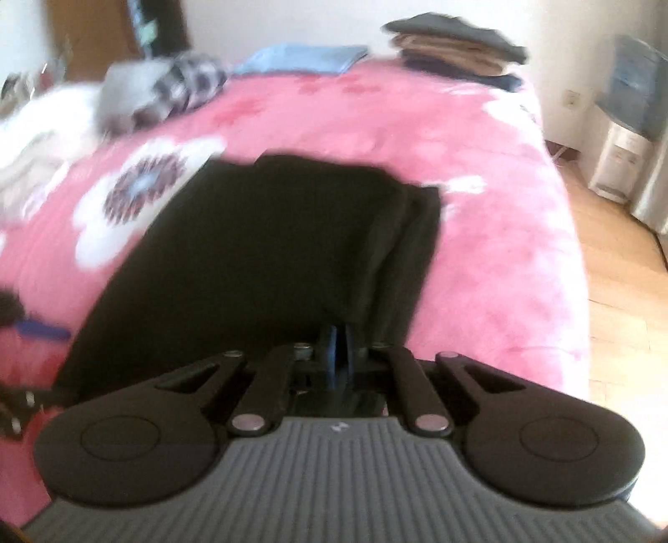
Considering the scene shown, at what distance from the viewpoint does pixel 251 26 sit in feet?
4.471

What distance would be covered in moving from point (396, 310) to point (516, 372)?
81 mm

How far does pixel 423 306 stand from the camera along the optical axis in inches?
7.19

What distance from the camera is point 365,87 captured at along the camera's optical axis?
0.470 m

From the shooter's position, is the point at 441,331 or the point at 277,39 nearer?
the point at 441,331

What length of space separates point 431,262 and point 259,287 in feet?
0.371

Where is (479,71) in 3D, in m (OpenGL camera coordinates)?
(0.260, 0.349, -0.453)

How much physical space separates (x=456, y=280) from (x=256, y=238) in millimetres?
144

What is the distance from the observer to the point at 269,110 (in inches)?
17.27

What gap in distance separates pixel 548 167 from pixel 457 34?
34.0 centimetres

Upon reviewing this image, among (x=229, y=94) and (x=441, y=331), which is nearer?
(x=441, y=331)

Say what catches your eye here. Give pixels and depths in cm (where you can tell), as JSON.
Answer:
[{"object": "wooden floor", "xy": [626, 272]}, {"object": "black cloth", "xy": [272, 259], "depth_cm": 21.0}]

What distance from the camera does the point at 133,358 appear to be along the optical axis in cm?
17.2

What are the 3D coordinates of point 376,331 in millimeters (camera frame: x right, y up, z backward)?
(21, -39, -168)

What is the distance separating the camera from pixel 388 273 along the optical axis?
188 millimetres

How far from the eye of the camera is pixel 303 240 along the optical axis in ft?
0.705

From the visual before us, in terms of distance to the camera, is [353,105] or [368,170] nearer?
[368,170]

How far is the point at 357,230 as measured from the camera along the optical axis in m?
0.210
